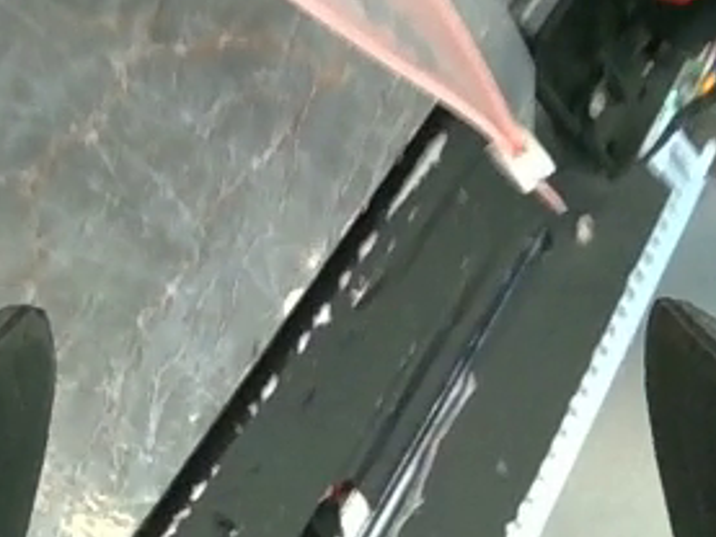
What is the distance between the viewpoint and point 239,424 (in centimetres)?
36.0

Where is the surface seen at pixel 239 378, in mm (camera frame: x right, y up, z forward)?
(-38, -35, 361)

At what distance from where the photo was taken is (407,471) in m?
0.396

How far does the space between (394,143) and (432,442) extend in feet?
0.362

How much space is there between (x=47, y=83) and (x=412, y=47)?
0.457ft

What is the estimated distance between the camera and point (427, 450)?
40.3cm

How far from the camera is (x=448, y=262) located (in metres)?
0.424

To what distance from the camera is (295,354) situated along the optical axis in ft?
1.233

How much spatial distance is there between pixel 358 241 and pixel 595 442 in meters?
0.137

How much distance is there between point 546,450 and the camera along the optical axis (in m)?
0.439

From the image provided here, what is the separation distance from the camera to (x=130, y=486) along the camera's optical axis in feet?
1.088

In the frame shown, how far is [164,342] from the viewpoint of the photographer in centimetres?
34.6

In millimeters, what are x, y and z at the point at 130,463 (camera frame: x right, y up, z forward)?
(-67, -57, 334)

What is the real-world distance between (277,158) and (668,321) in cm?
25.6

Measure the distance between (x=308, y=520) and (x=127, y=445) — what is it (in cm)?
6.9

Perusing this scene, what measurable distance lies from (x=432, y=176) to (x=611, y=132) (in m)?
0.103

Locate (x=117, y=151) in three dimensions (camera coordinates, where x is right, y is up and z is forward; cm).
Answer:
(-7.4, 3.7, 34.5)

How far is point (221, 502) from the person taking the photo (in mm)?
350
